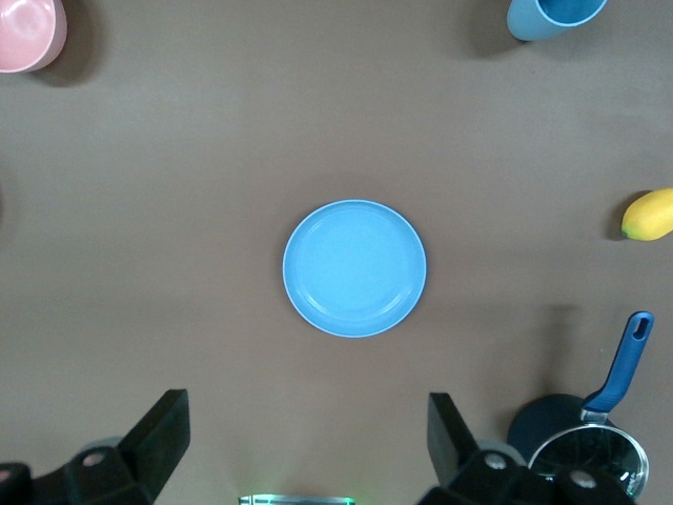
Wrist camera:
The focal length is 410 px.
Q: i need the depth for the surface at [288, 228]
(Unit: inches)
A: Approximately 22.8 inches.
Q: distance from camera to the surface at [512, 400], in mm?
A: Approximately 641 millimetres.
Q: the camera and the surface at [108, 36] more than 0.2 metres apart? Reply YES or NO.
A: YES.
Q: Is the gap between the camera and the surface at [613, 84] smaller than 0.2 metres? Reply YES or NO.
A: NO.
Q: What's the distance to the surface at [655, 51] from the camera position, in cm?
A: Approximately 52.0 centimetres.
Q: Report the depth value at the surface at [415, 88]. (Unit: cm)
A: Approximately 53.2 centimetres.
